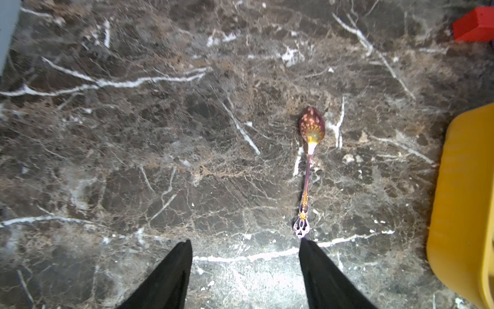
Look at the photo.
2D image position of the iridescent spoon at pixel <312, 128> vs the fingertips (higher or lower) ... higher
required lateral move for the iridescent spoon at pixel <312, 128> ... right
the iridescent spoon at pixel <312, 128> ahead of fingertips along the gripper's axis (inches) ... 6.1
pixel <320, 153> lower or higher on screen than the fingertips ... higher
